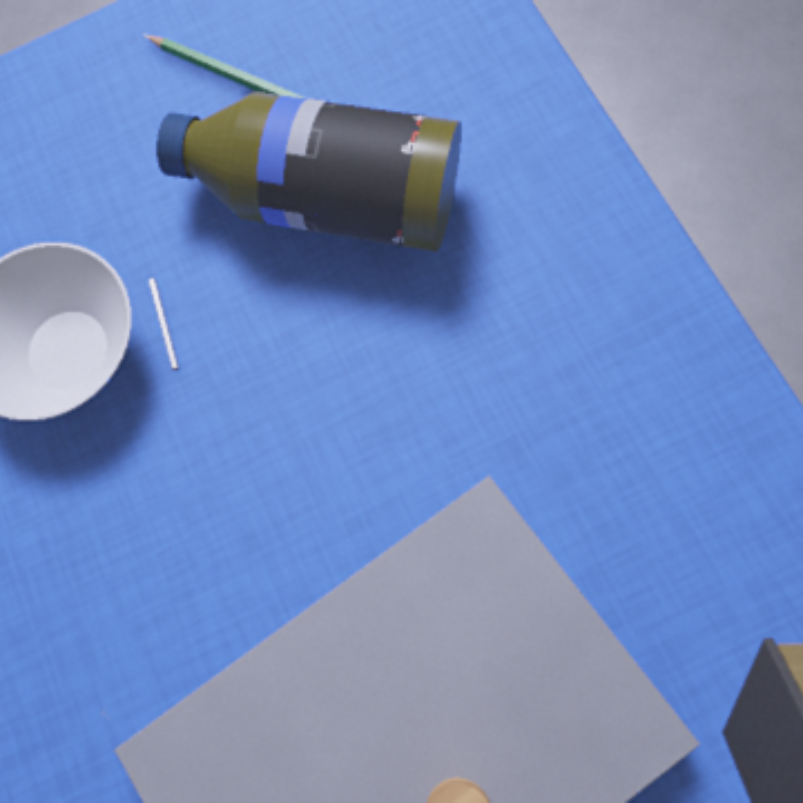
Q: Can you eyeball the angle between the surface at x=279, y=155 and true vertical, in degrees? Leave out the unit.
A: 66
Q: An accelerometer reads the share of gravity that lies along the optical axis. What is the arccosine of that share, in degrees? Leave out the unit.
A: 16
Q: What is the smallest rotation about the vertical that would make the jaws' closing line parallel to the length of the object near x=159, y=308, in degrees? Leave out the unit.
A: 72
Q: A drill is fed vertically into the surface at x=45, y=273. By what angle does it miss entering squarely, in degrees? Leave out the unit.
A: 54
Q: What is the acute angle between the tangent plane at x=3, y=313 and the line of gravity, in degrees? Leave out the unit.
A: 37
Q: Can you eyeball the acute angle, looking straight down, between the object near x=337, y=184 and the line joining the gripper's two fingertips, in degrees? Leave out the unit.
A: 13
